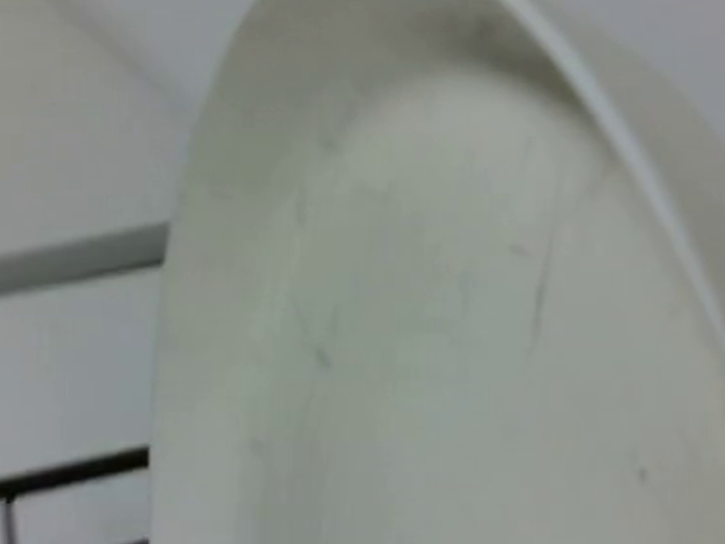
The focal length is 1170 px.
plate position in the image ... (427, 465)
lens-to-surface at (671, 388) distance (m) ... 0.137
